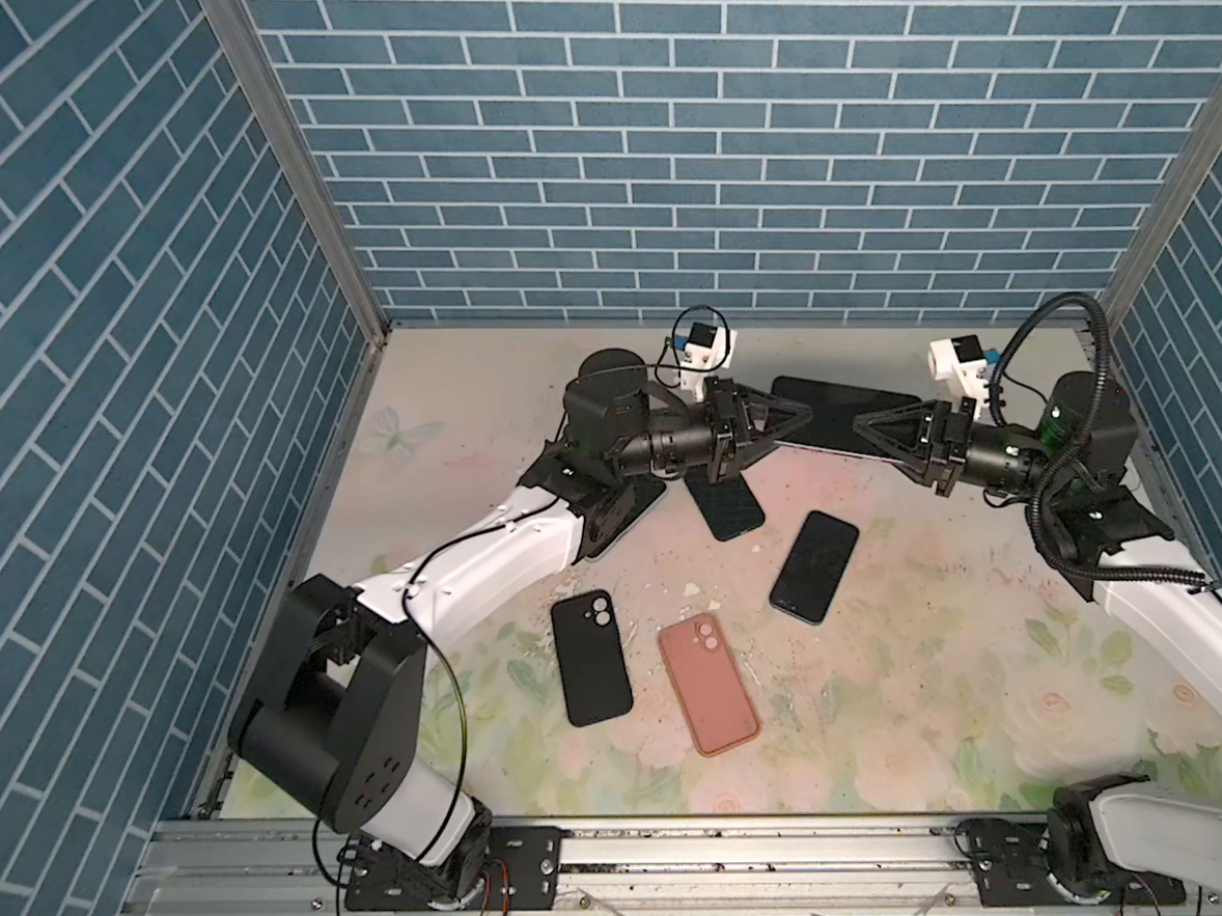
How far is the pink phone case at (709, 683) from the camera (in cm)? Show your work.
Endpoints: (685, 619), (733, 747)
Actual size ≈ 15.1 cm
Size in pixels = √((733 - 685)² + (747 - 619)²) = 137 px
Focal length ≈ 760 px
Distance from the camera = focal length · actual size / size in pixels = 760 · 15.1 / 137 = 83.8 cm
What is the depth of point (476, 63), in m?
0.938
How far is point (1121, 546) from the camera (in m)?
0.581
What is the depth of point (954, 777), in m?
0.813
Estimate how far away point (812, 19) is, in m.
0.895
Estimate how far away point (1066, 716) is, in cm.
85.7
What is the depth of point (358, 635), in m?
0.480
